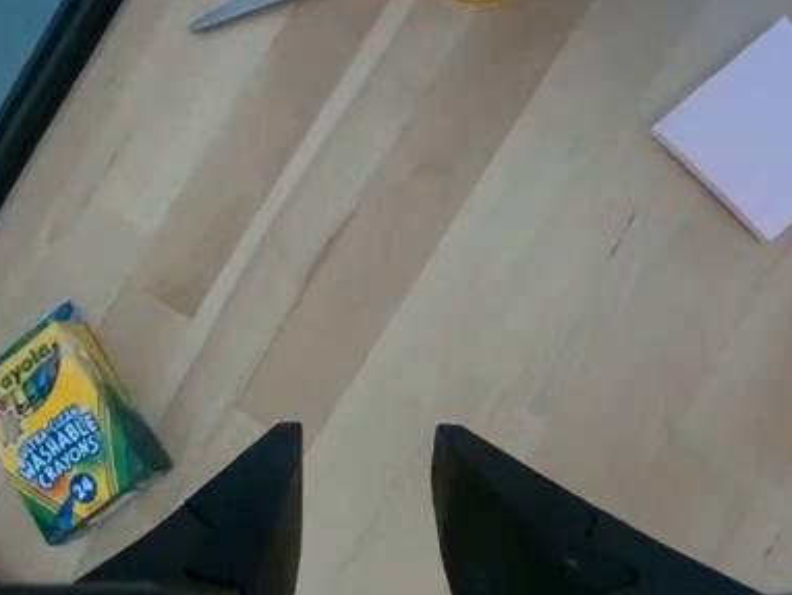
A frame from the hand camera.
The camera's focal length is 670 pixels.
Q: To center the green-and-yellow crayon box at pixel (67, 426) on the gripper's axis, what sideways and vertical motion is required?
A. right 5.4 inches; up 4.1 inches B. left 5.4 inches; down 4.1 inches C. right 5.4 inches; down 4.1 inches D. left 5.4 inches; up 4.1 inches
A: B. left 5.4 inches; down 4.1 inches
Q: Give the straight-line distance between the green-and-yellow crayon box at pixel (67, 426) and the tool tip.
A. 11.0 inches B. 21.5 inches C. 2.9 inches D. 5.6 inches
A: A. 11.0 inches
